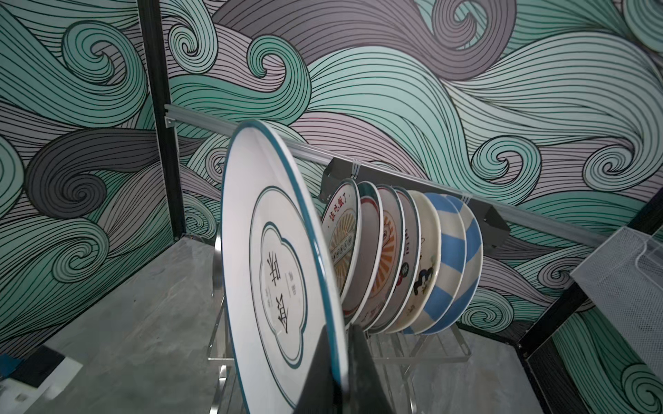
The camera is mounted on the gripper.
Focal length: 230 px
Input: Any idea how far the spot at (x=382, y=187) is from the spot at (x=126, y=41), in mm? No need to be exact. Leave out the unit.
Output: 659
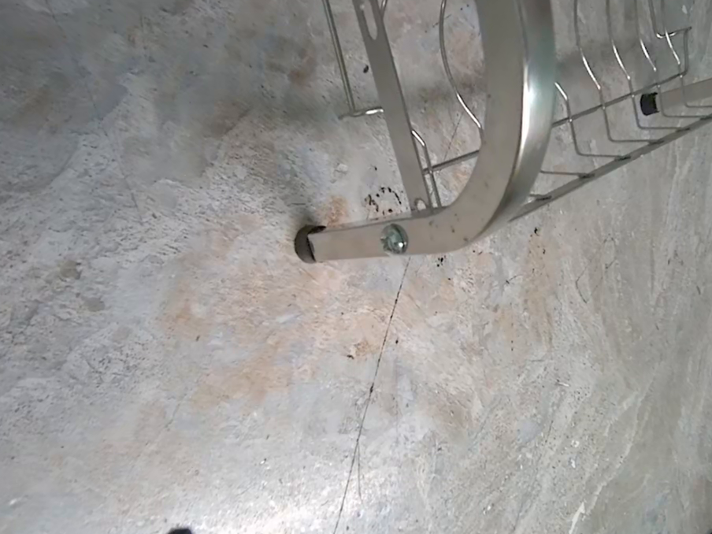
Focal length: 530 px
Input: Any idea how far the spot at (x=278, y=327) is from the spot at (x=491, y=105), in mm? No need to be exact. Leave out the unit.
Output: 151
